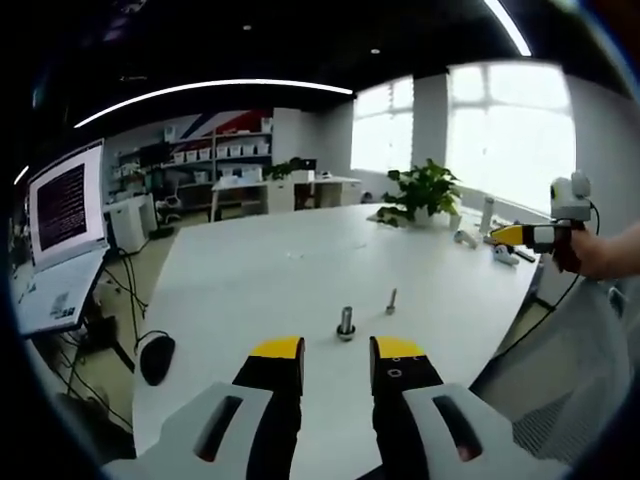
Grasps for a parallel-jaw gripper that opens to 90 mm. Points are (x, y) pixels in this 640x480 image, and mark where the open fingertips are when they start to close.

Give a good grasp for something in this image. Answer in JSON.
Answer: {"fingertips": [[331, 320], [360, 323]]}

